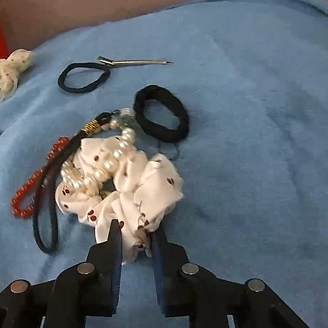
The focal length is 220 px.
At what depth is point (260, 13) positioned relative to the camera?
10.65 inches

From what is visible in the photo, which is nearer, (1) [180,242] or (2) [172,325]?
(2) [172,325]

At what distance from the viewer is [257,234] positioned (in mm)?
122

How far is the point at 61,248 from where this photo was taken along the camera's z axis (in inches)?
5.13

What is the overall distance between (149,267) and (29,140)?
15.6 cm

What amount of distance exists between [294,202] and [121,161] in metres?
0.119

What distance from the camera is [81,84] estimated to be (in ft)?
0.705

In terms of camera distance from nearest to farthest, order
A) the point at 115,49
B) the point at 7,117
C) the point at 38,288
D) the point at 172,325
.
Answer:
1. the point at 38,288
2. the point at 172,325
3. the point at 7,117
4. the point at 115,49

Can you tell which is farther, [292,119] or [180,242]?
[292,119]

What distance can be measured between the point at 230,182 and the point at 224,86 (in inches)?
3.61

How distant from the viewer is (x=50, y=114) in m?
0.192

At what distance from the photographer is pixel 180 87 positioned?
7.65 inches

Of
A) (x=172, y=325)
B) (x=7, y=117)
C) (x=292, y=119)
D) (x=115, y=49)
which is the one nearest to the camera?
(x=172, y=325)

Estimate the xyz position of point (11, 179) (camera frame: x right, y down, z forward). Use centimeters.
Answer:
(-13.5, 1.3, 15.9)

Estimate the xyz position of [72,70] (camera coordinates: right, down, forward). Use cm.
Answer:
(-10.8, -11.6, 23.2)

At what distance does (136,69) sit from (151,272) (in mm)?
198

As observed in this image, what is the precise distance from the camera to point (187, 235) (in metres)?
0.129

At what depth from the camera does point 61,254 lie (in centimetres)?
12.8

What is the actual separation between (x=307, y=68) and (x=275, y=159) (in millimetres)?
141

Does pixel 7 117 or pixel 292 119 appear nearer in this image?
pixel 292 119

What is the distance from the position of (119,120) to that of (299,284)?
17.9 cm

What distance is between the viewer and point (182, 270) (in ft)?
0.250

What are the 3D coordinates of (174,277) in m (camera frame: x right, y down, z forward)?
(0.005, 0.043, 0.075)
